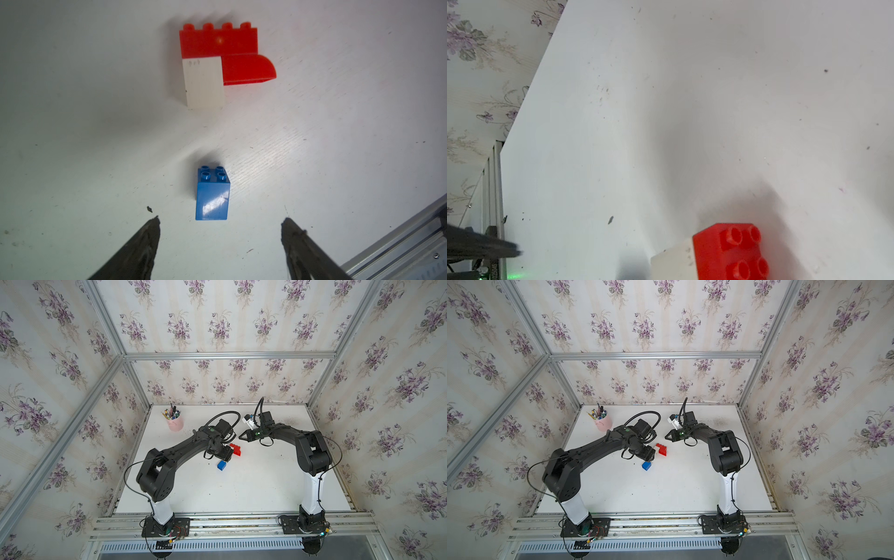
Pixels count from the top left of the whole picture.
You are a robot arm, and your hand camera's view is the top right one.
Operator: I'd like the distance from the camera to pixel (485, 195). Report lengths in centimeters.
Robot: 68.6 centimeters, roughly.
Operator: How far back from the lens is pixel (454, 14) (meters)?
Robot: Roughly 0.606 meters.
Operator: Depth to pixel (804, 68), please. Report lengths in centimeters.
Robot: It's 15.6 centimeters away.
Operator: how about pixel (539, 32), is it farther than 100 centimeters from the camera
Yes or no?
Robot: No.
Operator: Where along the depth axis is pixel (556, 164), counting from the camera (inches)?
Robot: I'd say 16.9 inches.
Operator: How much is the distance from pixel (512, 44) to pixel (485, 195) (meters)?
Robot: It comes to 0.276 meters.
